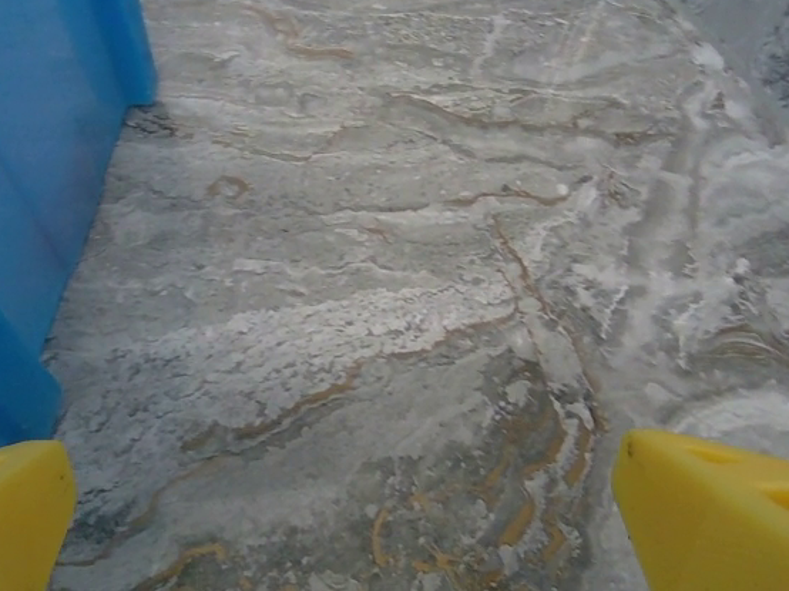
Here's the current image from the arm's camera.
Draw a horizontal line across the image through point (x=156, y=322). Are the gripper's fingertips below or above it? Below
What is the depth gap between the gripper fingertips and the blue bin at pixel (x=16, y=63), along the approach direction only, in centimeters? Approx. 7.6 cm
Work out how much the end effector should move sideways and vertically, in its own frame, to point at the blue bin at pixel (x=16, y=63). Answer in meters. Left: 0.081 m, up: 0.056 m
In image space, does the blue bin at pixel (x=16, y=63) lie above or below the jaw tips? Above
